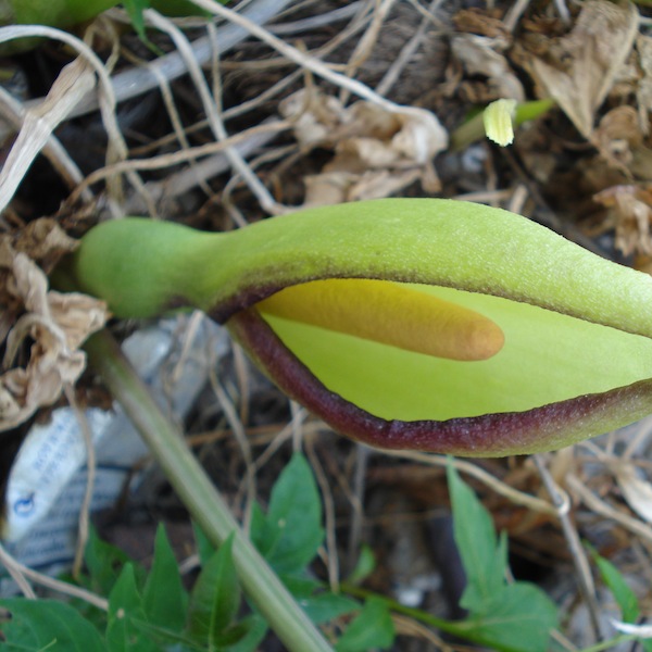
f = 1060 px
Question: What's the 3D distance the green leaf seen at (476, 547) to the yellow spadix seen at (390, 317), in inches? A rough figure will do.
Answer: 4

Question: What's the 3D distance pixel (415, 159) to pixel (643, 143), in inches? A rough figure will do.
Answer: 3

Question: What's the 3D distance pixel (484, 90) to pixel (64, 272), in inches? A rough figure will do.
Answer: 5

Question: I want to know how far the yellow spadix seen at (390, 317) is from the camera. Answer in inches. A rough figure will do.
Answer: 9

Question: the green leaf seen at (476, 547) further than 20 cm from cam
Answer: Yes.

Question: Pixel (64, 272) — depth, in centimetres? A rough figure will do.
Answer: 29

